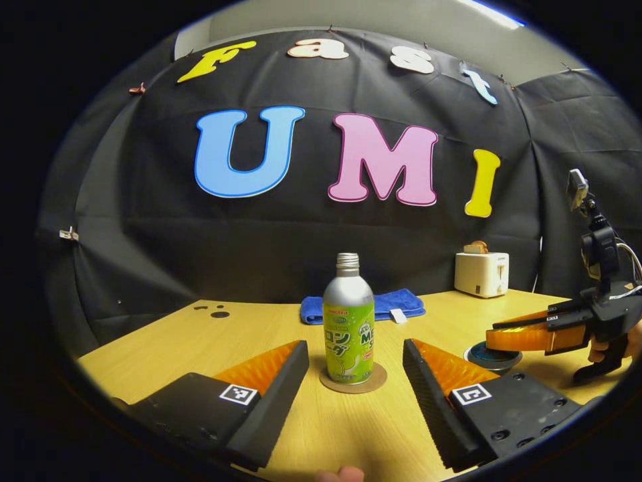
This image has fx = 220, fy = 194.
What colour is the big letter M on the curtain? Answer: The letter M is pink.
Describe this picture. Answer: A fisheye view shows a gripper with two jaws in front of a bottle on a wooden table, with another gripper at the right, a toaster and a folded cloth behind, and large cut-out letters on a black curtain.
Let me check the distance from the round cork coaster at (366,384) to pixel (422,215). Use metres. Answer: That's roughly 0.622 meters.
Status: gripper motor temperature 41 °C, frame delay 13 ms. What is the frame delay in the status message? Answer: 13 ms
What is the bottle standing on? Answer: The bottle is standing on a round brown coaster on the table.
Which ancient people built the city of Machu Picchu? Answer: The Inca built Machu Picchu.
